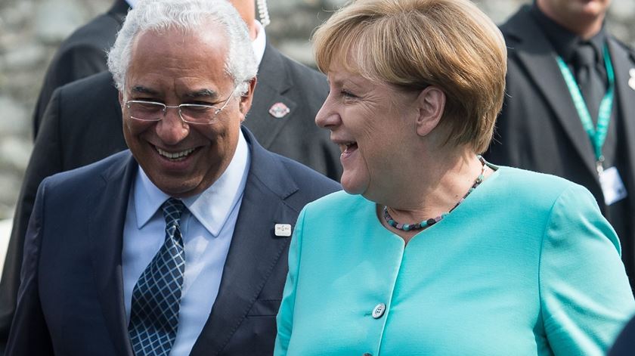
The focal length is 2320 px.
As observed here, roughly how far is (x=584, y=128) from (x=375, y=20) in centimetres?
514

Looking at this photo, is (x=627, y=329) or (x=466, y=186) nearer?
(x=627, y=329)

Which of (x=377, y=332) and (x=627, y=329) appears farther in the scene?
(x=377, y=332)

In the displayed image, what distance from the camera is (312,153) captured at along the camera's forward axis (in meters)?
8.01

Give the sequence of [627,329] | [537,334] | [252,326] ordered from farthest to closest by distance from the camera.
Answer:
[252,326] > [537,334] > [627,329]

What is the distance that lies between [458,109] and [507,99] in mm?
5086

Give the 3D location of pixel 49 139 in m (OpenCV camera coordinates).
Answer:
(-0.92, -0.13, 7.96)

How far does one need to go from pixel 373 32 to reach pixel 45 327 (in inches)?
65.7

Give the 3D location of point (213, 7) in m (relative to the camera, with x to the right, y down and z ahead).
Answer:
(-0.30, -0.50, 6.75)

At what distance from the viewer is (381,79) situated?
5477 millimetres

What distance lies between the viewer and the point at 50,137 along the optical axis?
26.1ft

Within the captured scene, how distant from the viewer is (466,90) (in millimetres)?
5434

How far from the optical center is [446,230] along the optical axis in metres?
5.50

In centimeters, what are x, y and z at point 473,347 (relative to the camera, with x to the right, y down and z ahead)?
(34, 37, 508)

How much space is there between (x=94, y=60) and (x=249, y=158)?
2642 millimetres

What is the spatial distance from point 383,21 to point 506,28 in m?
5.78

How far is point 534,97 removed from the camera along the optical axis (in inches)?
420

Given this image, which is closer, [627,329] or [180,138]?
[627,329]

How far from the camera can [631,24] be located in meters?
16.9

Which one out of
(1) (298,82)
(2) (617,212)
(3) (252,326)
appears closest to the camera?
(3) (252,326)

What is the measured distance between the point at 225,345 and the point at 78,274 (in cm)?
59

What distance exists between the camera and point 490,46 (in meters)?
5.46

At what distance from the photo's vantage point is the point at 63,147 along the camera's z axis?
7.98 meters
